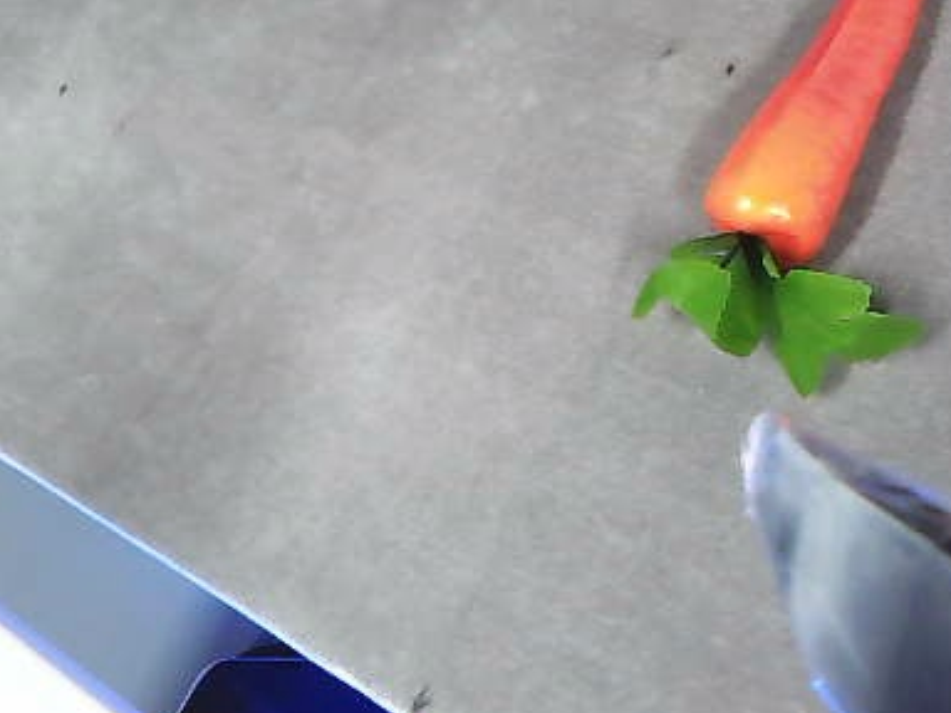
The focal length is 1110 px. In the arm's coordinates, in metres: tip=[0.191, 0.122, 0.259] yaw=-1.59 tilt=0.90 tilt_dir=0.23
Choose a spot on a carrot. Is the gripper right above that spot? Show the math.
Carrot: at (781, 184)
Spot straight below the gripper: (608, 688)
Error right in the image: about 0.072 m
Error up in the image: about 0.141 m
Image right, in the arm's axes = (cos(yaw), sin(yaw)) = (cos(-1.59), sin(-1.59)) = (-0.019, -1.000)
Image up, in the arm's axes = (-sin(yaw), cos(yaw)) = (1.000, -0.019)
Move = error right * image right + error up * image up = 0.072 * (-0.019, -1.000) + 0.141 * (1.000, -0.019) = (0.140, -0.075) m
Target = tip + move = (0.191, 0.122) + (0.140, -0.075) = (0.331, 0.047) m
Length of the move = sqrt(0.140^2 + (-0.075)^2) = 0.159 m
Lined up (within 0.02 m)? 0.159 >= 0.02, so no
